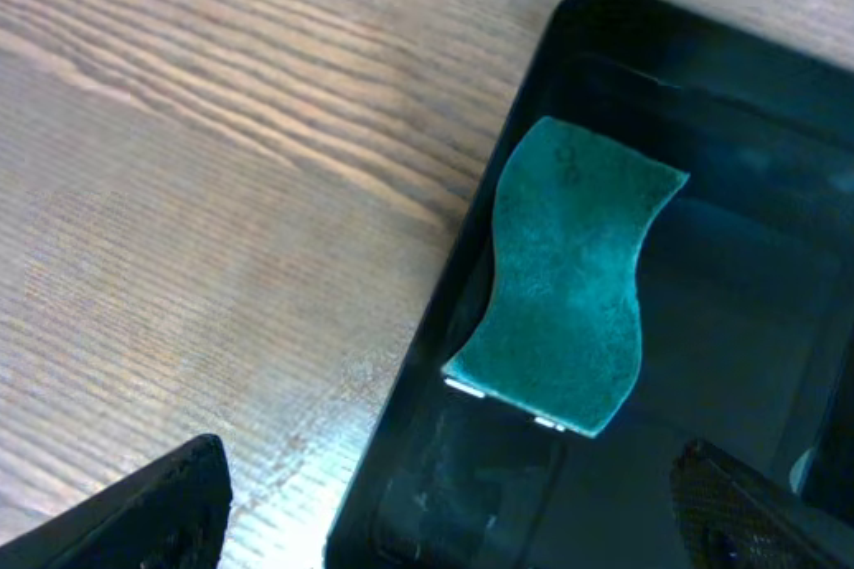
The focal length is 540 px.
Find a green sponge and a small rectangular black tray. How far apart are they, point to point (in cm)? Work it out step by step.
Green sponge: at (551, 352), depth ~ 20.9 cm
Small rectangular black tray: at (807, 263), depth ~ 23.8 cm
Difference across the image ~ 12.6 cm
Depth difference = 23.8 - 20.9 = 2.9 cm
Straight-line distance = sqrt(difference across the image**2 + depth difference**2) = sqrt(12.6**2 + 2.9**2) = 12.9 cm
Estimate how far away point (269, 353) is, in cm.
24.4
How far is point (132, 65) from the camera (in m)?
0.265
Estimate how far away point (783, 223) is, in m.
0.241
